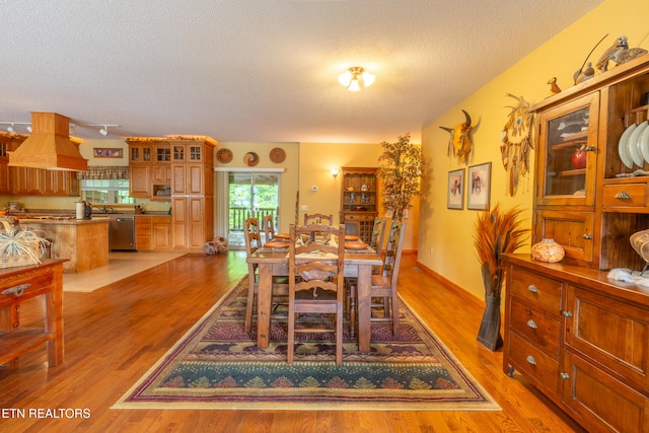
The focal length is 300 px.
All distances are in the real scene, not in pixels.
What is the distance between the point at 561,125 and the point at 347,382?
2.19 meters

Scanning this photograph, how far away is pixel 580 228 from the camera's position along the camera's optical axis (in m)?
1.75

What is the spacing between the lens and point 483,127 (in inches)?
143

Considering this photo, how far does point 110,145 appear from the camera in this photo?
7.32 m

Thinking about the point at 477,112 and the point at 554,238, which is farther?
the point at 477,112

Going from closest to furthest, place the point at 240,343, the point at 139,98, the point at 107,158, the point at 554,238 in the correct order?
the point at 554,238, the point at 240,343, the point at 139,98, the point at 107,158

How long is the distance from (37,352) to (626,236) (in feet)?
13.4

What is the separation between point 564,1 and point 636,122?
45.4 inches

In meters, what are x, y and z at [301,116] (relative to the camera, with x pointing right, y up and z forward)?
(-0.38, 1.66, 4.96)

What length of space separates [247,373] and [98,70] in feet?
11.4

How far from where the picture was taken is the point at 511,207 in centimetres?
305

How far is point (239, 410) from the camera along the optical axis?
5.76 feet

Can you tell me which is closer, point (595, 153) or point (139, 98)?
point (595, 153)

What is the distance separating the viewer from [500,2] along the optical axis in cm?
209

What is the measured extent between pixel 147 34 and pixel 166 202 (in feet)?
18.1

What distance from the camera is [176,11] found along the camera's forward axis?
2.23m

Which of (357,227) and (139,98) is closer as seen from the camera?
(139,98)

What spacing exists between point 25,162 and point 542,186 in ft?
22.0

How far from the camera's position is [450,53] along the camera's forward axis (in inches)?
110

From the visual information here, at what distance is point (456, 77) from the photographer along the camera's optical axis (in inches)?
131

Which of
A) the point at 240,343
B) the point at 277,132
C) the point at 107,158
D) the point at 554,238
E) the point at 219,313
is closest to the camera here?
the point at 554,238

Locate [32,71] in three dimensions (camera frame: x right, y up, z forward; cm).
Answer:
(-321, 160, 330)

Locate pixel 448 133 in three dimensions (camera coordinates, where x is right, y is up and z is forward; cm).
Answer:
(191, 128, 461)
